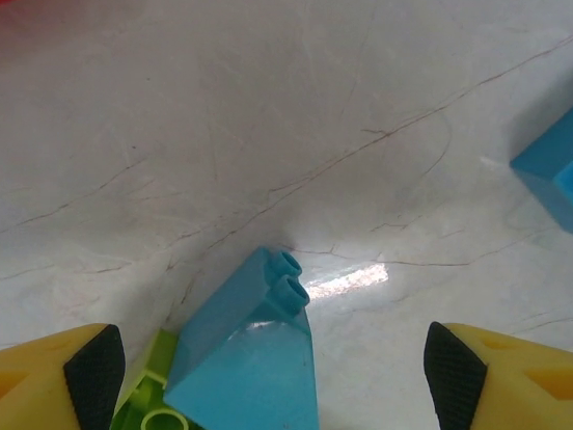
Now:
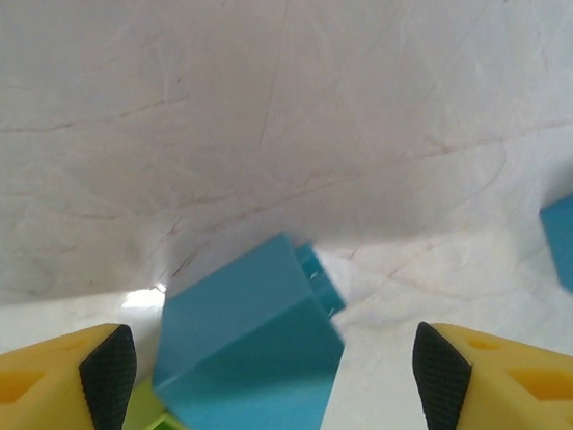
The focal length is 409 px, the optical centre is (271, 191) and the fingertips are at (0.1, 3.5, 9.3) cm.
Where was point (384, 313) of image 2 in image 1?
[383, 294]
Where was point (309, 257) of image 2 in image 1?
[282, 264]
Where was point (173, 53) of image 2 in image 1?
[123, 128]
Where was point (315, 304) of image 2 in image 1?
[274, 308]
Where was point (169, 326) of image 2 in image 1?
[181, 346]
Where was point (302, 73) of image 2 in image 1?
[231, 110]
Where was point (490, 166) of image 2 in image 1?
[438, 136]
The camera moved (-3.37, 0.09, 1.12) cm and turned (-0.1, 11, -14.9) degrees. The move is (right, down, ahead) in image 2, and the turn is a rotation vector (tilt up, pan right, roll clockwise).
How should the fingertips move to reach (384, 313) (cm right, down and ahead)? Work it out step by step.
Same point in image 1: (383, 294)
Lens distortion: small
Corrected for the turn = (383, 294) rotated by (0.1, -11, 14.9) degrees = (274, 305)
Parallax in x = 274 - 384 = -110 px
Pixels from centre = 274 - 271 = 3 px
Depth = (focal length · move right - pixels from centre · move ahead) / parallax = (409 · (-3.37) - 3 · 1.12) / (-110) = (-1378.33 - 3.36) / (-110) = -1381.69 / (-110) = 12.6 cm
Right of the camera = (x - centre x) · depth / focal length = (384 - 271) · 12.6 / 409 = 3.5 cm
Down from the camera = (y - centre y) · depth / focal length = (313 - 191) · 12.6 / 409 = 3.8 cm
From the fingertips = (right, down, depth) - fingertips = (3.5, 3.8, 12.6) - (0.1, 3.5, 9.3) = (3.4, 0.3, 3.3) cm
If I closed now, would that point be between the fingertips? no
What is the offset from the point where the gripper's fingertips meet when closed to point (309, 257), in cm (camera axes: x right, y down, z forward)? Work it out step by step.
Same point in image 1: (282, 264)
Lens distortion: small
Corrected for the turn = (282, 264) rotated by (0.1, -11, 14.9) degrees = (184, 255)
Parallax in x = 184 - 309 = -125 px
Pixels from centre = 184 - 271 = -87 px
Depth = (focal length · move right - pixels from centre · move ahead) / parallax = (409 · (-3.37) - (-87) · 1.12) / (-125) = (-1378.33 - (-97.44)) / (-125) = -1280.89 / (-125) = 10.2 cm
Right of the camera = (x - centre x) · depth / focal length = (309 - 271) · 10.2 / 409 = 0.9 cm
Down from the camera = (y - centre y) · depth / focal length = (257 - 191) · 10.2 / 409 = 1.6 cm
From the fingertips = (right, down, depth) - fingertips = (0.9, 1.6, 10.2) - (0.1, 3.5, 9.3) = (0.8, -1.9, 0.9) cm
If I closed now, would that point be between the fingertips? no
